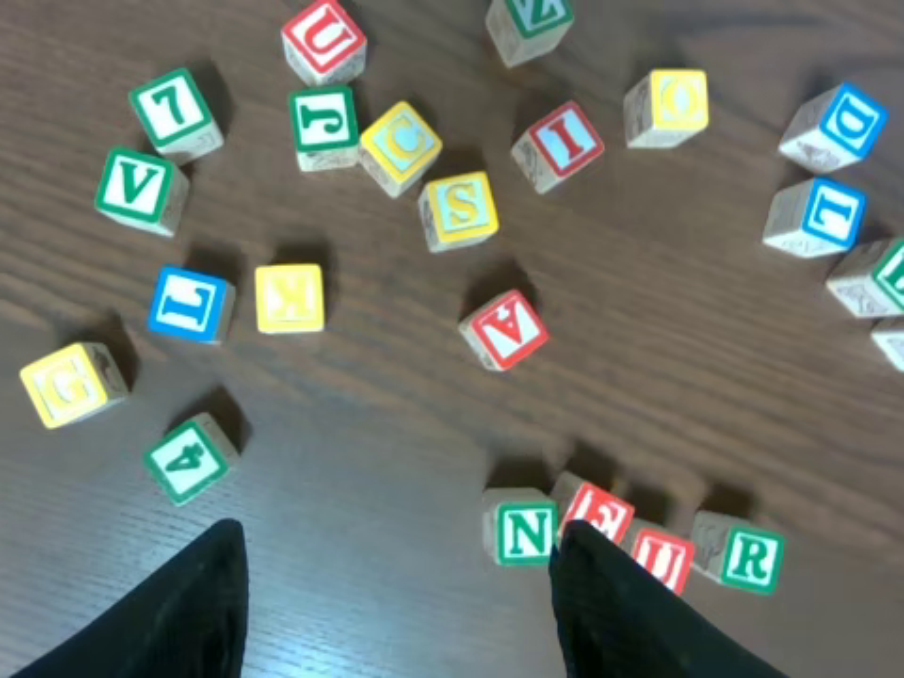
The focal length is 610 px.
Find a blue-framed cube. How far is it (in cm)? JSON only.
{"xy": [193, 294], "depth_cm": 27.9}
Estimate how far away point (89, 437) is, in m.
0.302
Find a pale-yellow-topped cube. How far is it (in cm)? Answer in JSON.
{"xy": [289, 283], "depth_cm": 28.3}
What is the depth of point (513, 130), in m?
0.326
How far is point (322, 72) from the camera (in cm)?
28.7
